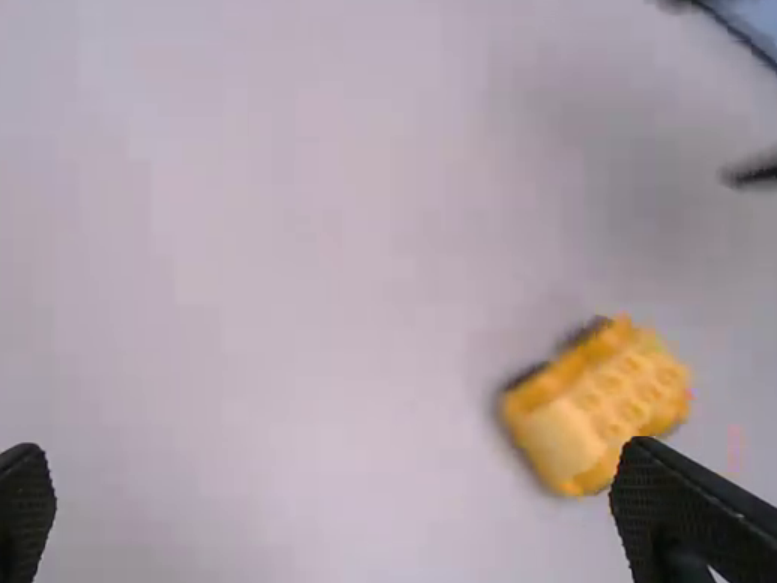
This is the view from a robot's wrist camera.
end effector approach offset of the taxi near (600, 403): 15 cm.
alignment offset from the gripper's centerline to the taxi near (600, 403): Right by 13 cm, down by 11 cm.
